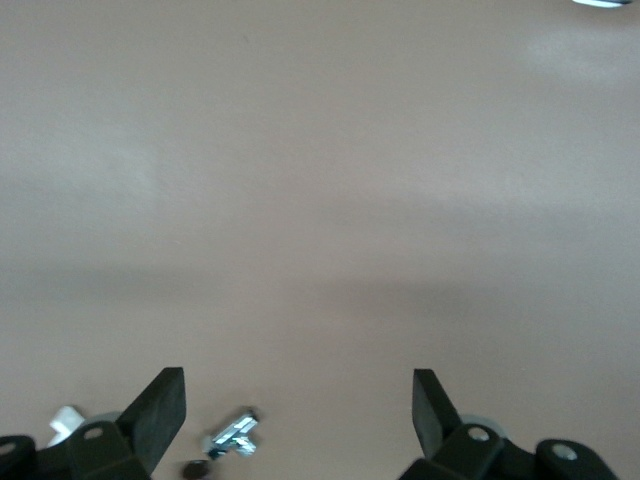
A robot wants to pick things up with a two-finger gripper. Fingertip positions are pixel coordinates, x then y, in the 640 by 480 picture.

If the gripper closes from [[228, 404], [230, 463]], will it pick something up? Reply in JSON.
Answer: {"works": true}

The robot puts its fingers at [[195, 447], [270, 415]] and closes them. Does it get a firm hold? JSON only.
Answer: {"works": true}

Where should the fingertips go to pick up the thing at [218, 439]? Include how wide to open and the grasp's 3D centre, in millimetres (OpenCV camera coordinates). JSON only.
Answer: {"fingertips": [[230, 407], [232, 458]], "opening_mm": 59, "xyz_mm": [-96, 199, 406]}

